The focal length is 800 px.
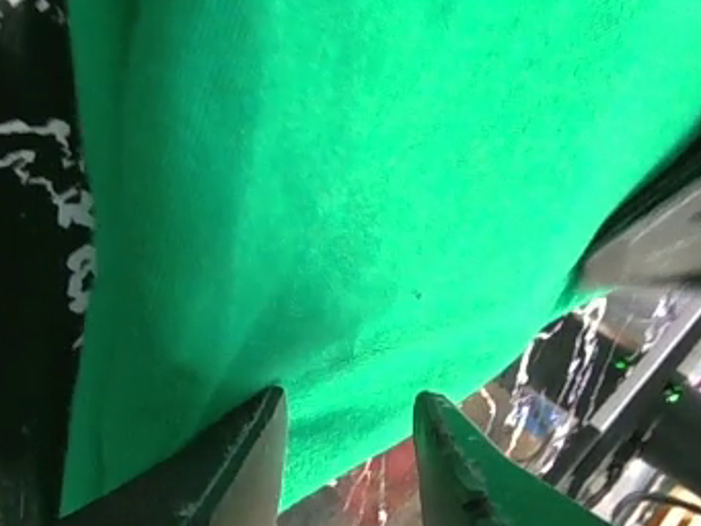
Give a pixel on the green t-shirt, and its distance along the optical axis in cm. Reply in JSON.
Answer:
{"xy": [369, 74], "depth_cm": 12.7}

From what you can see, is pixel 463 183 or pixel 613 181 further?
pixel 613 181

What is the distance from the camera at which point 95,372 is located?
113 millimetres

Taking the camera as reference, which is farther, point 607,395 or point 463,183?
point 607,395

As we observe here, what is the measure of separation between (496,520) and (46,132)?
0.07 meters

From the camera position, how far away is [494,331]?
21.9 centimetres

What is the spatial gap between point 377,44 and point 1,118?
0.06m

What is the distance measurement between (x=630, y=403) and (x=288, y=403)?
0.40 m

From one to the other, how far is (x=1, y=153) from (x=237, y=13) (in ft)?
0.11

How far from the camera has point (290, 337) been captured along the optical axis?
14.6 centimetres

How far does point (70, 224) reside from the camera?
9.8cm

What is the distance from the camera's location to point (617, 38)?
18.0 cm

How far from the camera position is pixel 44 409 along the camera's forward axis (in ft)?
0.36

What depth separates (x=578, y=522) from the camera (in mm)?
85

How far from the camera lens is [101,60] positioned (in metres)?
0.09

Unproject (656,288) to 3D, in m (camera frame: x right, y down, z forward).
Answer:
(0.095, 0.008, 0.249)

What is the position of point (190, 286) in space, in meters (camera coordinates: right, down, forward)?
(-0.023, 0.003, 0.115)

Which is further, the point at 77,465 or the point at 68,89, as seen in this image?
the point at 77,465
